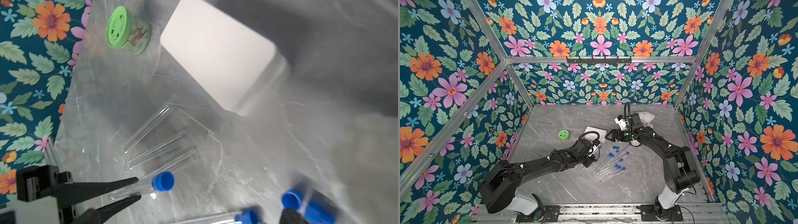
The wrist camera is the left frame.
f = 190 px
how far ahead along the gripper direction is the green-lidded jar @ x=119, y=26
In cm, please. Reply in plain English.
In the gripper's forward direction, the gap from the tips to the green-lidded jar @ x=119, y=26 measures 29.7 cm.
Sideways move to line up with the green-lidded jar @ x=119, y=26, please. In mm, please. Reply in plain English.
Laterally, the green-lidded jar @ x=119, y=26 lies away from the gripper tips by 114 mm left.
